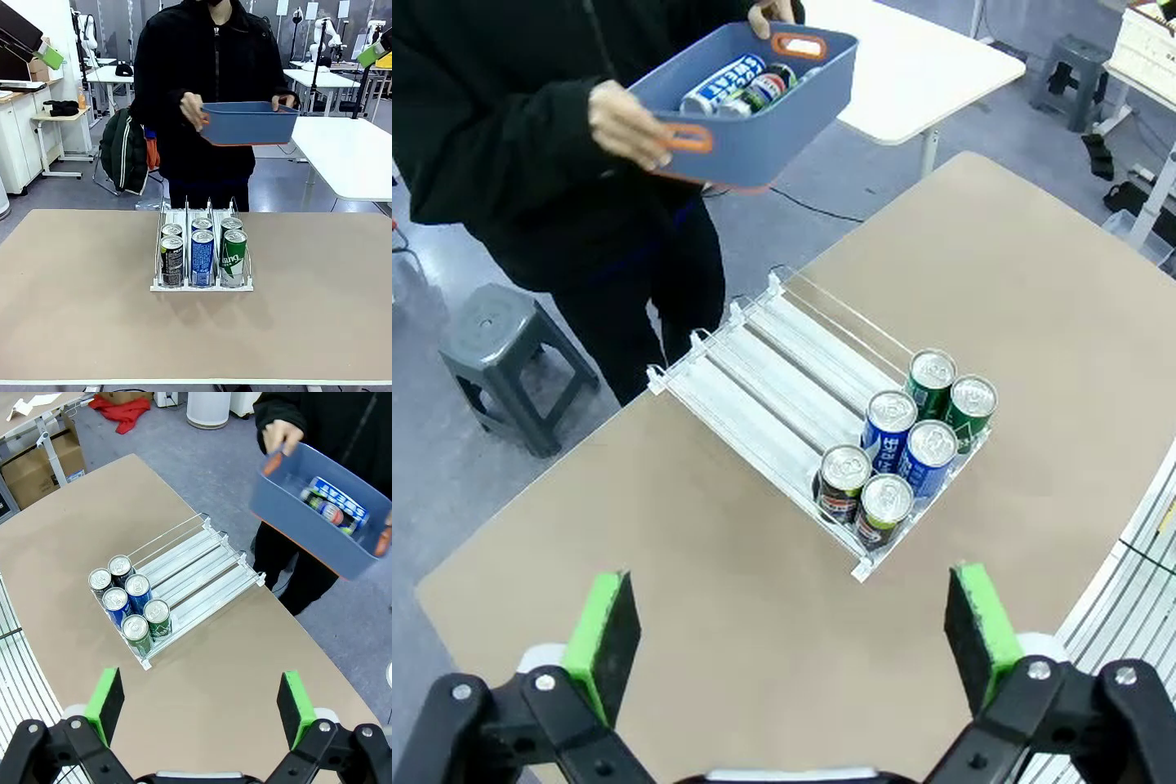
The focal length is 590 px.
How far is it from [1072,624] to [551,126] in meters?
0.926

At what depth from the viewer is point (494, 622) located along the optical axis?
0.617m

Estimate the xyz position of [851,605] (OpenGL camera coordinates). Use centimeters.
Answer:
(7.6, -24.0, -63.0)

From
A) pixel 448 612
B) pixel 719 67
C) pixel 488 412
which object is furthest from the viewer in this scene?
pixel 488 412

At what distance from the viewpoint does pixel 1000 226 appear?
92.7 centimetres

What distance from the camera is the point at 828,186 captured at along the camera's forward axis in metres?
2.331

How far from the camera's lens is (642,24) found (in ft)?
2.080

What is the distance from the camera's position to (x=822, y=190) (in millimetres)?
2317

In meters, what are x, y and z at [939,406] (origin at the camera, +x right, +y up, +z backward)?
(0.172, -0.015, -0.634)

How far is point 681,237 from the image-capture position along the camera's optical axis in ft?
3.437

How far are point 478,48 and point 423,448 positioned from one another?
1593mm

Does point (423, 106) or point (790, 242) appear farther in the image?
point (790, 242)

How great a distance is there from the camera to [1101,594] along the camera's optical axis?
74.1 cm

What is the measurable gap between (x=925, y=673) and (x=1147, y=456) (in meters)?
0.432

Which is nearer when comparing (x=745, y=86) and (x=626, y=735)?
(x=626, y=735)

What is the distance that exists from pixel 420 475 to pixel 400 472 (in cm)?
9.1

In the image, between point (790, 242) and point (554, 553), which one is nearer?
point (554, 553)

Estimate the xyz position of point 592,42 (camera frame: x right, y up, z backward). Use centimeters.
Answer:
(-23.2, 42.1, -59.3)

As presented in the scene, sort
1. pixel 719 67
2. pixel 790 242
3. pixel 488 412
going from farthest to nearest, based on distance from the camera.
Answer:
pixel 790 242 → pixel 488 412 → pixel 719 67

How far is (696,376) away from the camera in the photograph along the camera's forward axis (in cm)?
78.3

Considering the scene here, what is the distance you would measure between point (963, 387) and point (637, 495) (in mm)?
407

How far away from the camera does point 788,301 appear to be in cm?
84.8

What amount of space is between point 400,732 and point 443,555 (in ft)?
1.896
